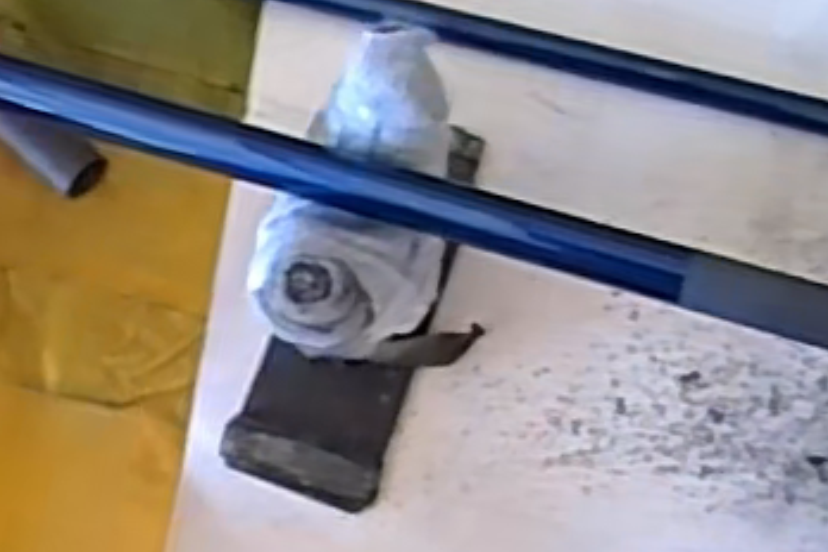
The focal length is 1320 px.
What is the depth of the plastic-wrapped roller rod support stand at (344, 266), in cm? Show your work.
Edges: (411, 28), (331, 507)
Actual size ≈ 11.3 cm
Apparent size = √((411 - 331)² + (507 - 28)²) = 486 px
Distance from the camera = focal length · actual size / apparent size = 1320 · 11.3 / 486 = 30.7 cm
